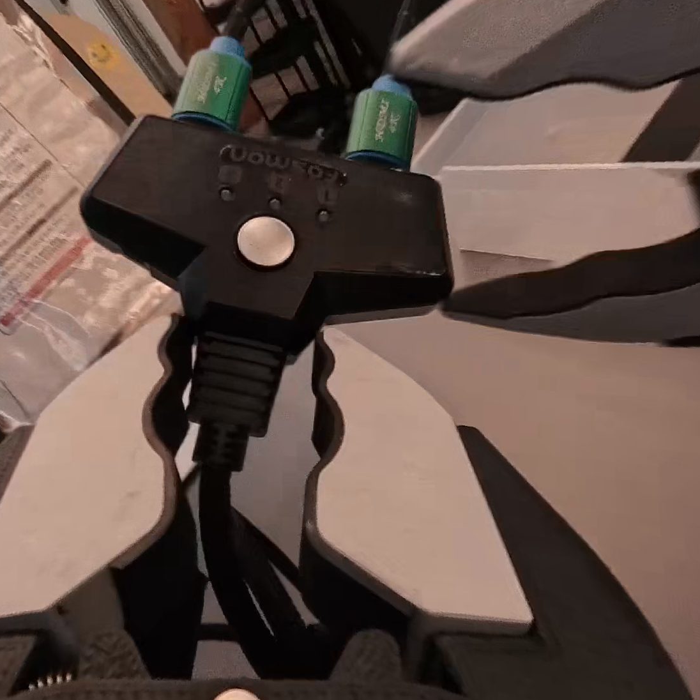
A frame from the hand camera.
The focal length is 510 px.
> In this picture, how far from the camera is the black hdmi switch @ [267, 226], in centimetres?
~12.6 cm
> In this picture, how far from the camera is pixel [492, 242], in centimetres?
~48.1 cm
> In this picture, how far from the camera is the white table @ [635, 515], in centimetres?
~31.8 cm
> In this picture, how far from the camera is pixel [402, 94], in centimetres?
~15.9 cm
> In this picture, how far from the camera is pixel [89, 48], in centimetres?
~38.3 cm
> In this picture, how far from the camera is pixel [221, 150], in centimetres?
~12.9 cm
